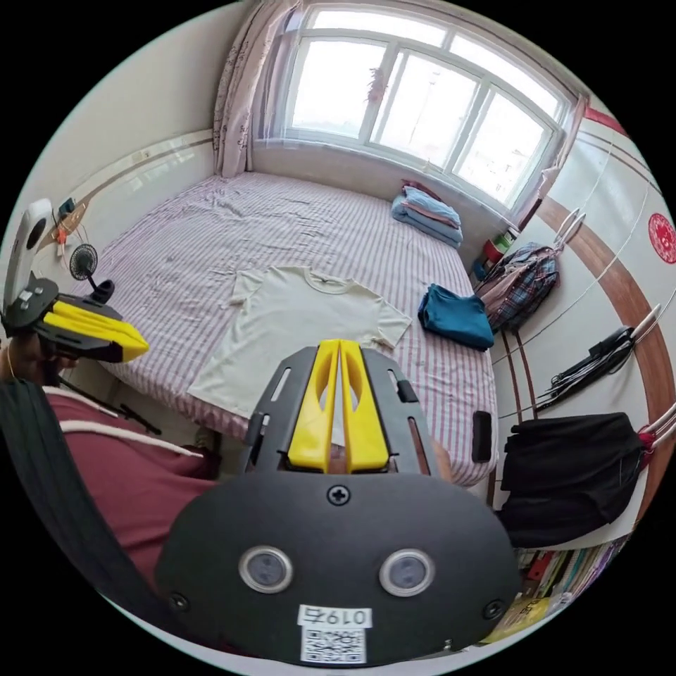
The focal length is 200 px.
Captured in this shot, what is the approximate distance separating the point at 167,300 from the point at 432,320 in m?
1.146

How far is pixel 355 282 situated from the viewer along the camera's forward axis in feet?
2.789

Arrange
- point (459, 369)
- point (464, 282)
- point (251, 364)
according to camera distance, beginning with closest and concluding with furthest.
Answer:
point (251, 364) < point (459, 369) < point (464, 282)

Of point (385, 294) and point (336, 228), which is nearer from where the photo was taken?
point (385, 294)

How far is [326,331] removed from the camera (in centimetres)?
71.9

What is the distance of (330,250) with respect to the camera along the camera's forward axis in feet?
3.236

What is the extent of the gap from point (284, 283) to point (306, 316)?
0.200 m

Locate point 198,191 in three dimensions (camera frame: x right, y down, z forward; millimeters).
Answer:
(-1258, -1335, 1155)

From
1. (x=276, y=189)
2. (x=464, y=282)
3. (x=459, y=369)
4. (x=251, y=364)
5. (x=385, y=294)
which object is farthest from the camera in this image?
(x=276, y=189)

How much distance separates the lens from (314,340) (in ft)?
2.237

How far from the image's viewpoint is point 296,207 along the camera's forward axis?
1202mm

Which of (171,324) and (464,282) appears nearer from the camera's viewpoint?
(171,324)

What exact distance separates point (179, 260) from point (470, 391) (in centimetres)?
151.5

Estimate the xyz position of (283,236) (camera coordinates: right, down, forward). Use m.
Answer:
(-0.322, -0.595, 0.990)

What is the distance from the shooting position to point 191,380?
52.8 cm

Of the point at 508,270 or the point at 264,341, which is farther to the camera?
the point at 508,270

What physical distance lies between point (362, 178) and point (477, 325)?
1.736 metres

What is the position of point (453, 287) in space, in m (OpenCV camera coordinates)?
(0.676, -0.331, 1.044)

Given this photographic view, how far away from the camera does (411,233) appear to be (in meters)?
1.296

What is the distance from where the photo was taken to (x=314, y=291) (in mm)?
808

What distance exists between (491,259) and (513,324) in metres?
0.896

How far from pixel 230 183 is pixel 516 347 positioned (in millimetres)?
2900

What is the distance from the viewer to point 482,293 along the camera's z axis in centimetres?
150.0
